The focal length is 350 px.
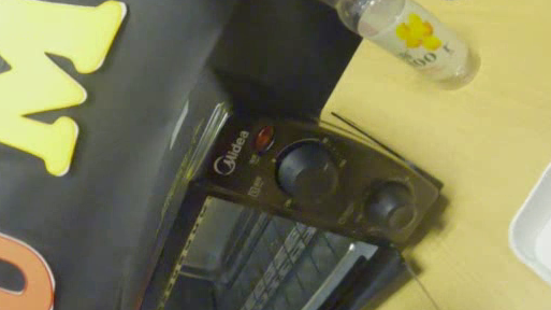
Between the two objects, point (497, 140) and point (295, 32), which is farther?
point (295, 32)

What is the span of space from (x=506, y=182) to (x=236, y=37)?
472 mm

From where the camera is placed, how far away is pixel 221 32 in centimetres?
54.3

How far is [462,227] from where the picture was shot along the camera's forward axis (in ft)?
0.818

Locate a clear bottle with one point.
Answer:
(383,18)

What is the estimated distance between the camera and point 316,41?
579 millimetres

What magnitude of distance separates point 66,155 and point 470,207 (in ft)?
2.058

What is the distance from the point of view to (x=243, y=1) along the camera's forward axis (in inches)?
20.92

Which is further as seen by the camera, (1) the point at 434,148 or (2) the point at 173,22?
(2) the point at 173,22

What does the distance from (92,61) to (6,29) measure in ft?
0.704

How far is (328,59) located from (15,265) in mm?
808

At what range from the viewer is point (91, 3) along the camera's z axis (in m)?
0.483

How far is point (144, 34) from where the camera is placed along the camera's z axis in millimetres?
521

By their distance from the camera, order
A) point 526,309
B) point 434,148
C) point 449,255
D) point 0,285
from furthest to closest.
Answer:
1. point 0,285
2. point 434,148
3. point 449,255
4. point 526,309

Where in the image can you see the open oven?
[251,265]

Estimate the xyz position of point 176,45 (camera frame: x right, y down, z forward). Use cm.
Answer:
(-15.8, -21.6, 53.8)

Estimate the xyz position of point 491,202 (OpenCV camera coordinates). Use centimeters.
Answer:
(17.3, 3.2, 23.3)

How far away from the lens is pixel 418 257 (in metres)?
0.276

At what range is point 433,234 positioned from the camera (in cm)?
27.4
